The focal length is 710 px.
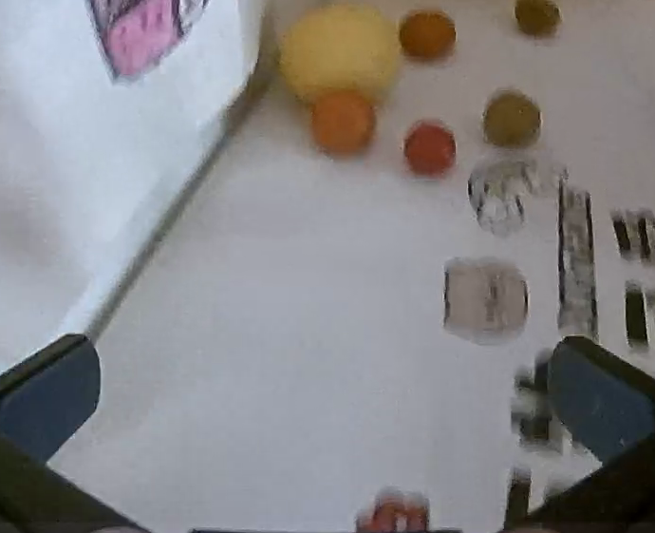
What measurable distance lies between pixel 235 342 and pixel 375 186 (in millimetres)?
106

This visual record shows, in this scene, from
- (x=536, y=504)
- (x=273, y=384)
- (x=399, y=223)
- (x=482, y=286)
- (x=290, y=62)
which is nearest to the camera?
(x=536, y=504)

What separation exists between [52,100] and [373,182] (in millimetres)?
161

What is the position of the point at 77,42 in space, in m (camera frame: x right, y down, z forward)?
(-0.078, -0.068, 0.201)

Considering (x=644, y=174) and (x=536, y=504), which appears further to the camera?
(x=644, y=174)

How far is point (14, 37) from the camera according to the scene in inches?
6.88

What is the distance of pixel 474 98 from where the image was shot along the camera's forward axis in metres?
0.370

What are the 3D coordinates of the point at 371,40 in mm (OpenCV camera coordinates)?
(22, -110, 333)

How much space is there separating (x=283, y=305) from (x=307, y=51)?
0.134 metres

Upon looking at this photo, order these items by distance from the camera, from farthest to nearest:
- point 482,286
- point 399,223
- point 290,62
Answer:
point 290,62, point 399,223, point 482,286

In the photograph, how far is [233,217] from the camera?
0.990 feet

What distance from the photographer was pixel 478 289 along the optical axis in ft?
0.884

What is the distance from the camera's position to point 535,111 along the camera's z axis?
1.076ft

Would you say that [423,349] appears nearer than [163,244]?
Yes

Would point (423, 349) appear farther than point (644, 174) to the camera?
No

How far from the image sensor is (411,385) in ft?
0.779

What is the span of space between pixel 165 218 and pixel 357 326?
0.330 ft

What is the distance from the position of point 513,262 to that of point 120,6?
0.179 metres

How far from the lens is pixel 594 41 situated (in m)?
0.417

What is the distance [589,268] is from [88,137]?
7.81 inches

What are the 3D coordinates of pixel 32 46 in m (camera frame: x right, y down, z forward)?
(-0.085, -0.061, 0.182)

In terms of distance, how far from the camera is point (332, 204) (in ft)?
1.009

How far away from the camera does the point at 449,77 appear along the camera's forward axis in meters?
0.387
